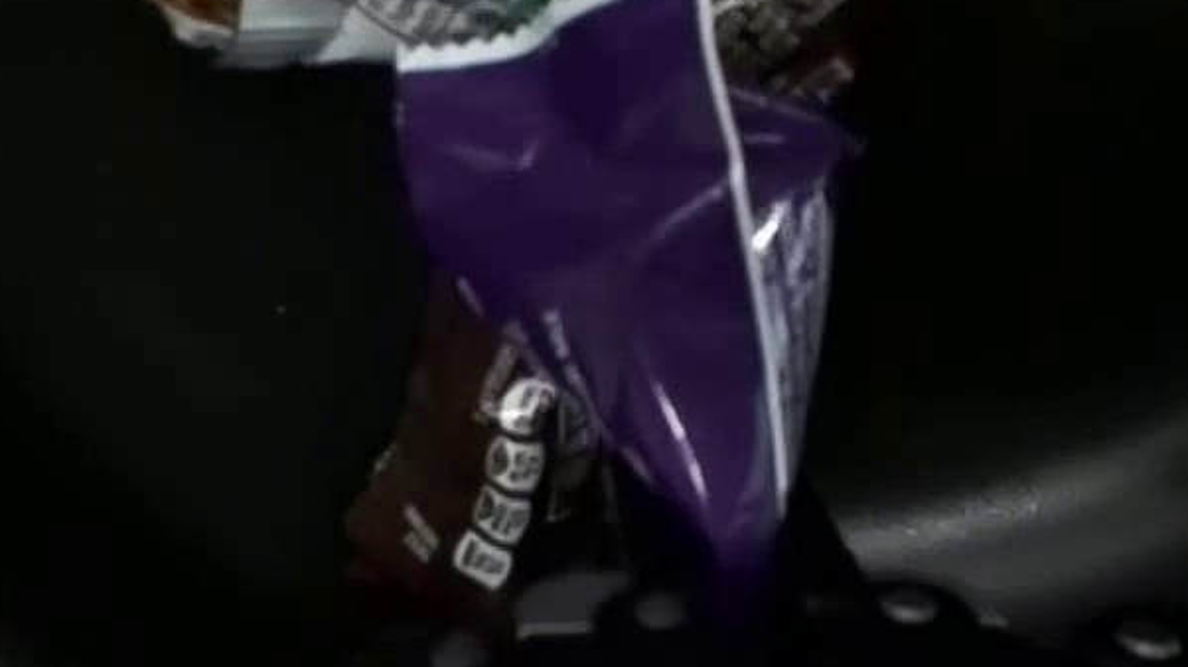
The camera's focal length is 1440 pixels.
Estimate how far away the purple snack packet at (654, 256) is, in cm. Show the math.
Actual size: about 3.6 cm
Edge pixels: (534, 353), (826, 121)
Size in pixels = sqrt((826 - 534)^2 + (353 - 121)^2) = 373 px
Depth = focal length * actual size / size in pixels = 1440 * 3.6 / 373 = 13.9 cm
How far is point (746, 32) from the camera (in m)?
0.145
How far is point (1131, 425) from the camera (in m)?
0.217
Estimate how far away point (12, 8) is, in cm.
16.9
